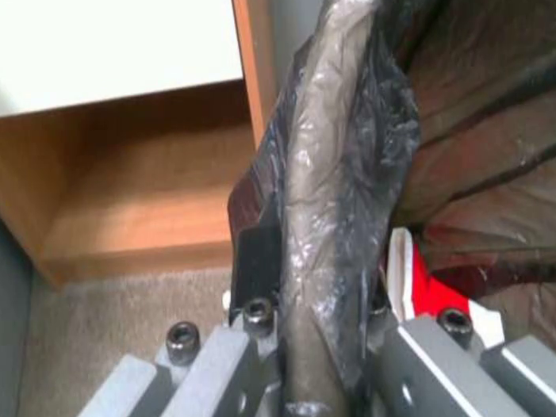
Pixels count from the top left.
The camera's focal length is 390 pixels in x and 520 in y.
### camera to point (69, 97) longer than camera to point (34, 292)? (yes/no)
No.

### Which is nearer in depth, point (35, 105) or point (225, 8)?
point (225, 8)

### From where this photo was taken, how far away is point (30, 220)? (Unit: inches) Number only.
24.1

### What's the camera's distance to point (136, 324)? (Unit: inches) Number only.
24.8

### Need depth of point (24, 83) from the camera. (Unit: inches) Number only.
17.1

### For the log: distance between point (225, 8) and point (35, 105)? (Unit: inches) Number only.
10.1

